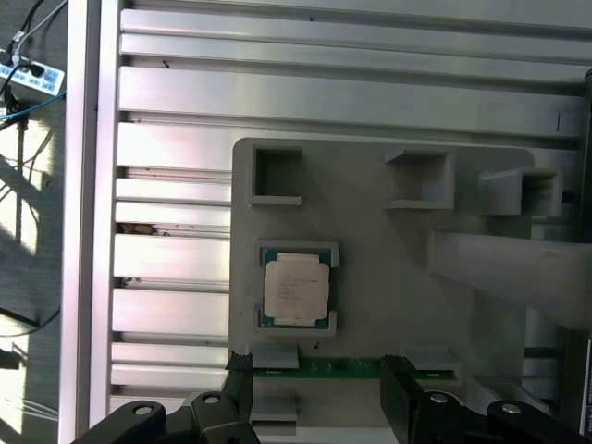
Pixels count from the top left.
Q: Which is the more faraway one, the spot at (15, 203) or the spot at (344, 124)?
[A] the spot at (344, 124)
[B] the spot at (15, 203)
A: B
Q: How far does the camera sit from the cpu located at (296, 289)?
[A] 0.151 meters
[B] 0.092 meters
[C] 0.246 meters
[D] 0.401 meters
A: C
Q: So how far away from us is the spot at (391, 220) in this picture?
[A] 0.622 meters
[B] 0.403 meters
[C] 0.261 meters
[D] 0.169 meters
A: C
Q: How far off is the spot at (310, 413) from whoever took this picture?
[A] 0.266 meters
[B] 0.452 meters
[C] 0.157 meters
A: A
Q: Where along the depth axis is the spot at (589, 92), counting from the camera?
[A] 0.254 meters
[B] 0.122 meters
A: A
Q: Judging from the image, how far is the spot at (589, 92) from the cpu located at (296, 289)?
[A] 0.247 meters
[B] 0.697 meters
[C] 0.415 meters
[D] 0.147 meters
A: A
